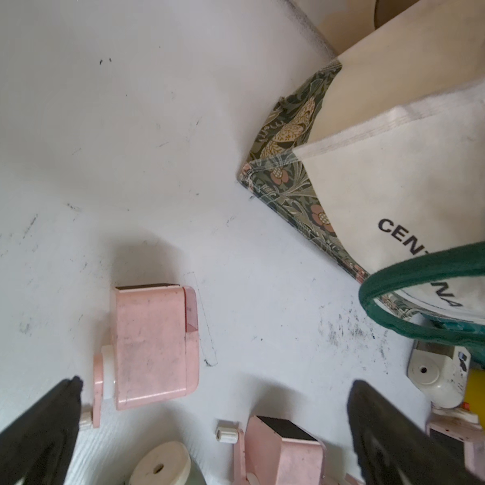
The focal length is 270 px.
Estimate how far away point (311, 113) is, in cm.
26.6
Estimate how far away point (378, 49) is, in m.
0.219
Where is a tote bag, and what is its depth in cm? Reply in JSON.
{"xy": [435, 188], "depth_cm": 16.8}
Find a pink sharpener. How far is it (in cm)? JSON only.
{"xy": [155, 348], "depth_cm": 19.2}
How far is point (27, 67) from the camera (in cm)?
22.4
